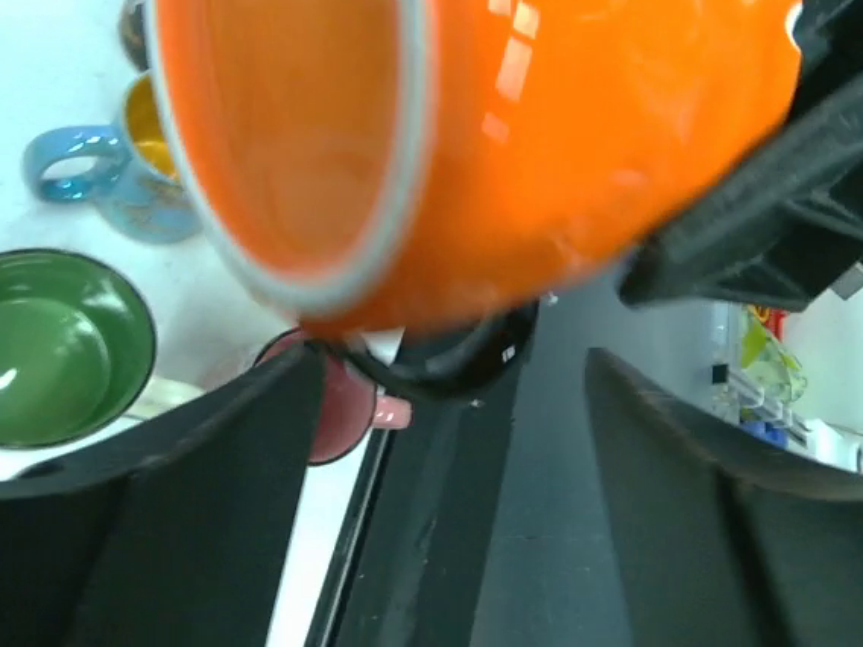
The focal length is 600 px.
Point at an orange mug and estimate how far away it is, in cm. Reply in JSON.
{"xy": [432, 116], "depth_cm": 7.5}
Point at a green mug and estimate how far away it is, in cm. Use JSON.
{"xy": [70, 327], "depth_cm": 38.5}
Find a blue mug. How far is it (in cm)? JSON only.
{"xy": [131, 183], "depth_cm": 35.9}
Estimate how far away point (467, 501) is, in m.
0.565
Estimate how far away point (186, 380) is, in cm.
43.3
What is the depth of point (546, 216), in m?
0.087
